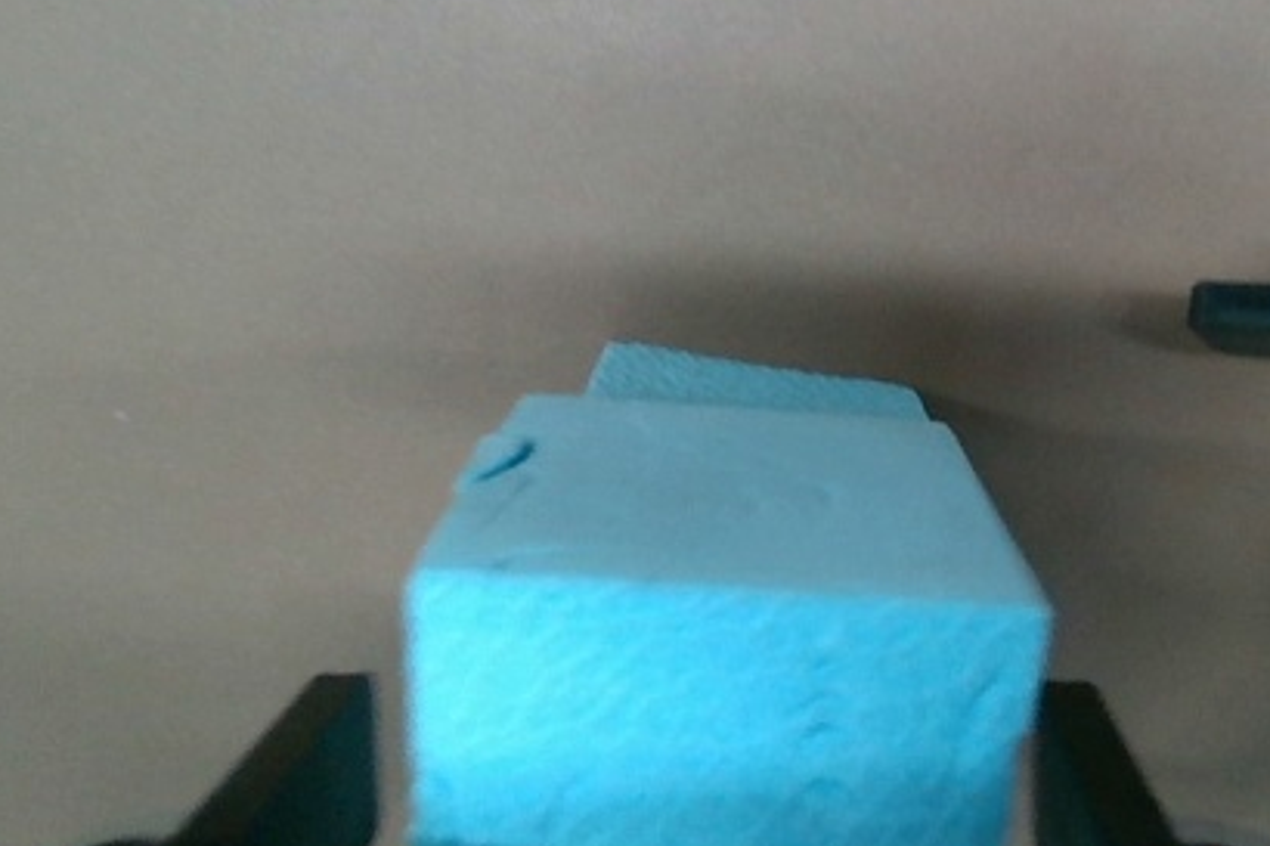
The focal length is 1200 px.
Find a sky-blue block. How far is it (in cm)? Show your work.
Position in the image: (729, 643)
Endpoints: (410, 669), (1042, 669)
Apparent span = 1042 - 410 = 632 px
Real span ≈ 6.1 cm
Depth = focal length * real span / apparent span = 1200 * 6.1 / 632 = 11.6 cm
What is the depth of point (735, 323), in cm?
22.6
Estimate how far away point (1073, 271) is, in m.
0.226
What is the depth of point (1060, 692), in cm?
14.5
